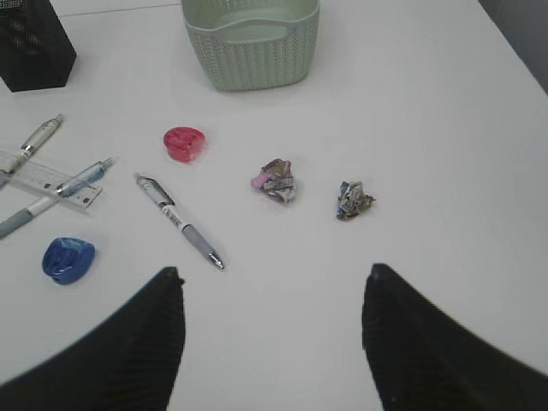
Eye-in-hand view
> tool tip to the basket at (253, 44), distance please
367 mm.
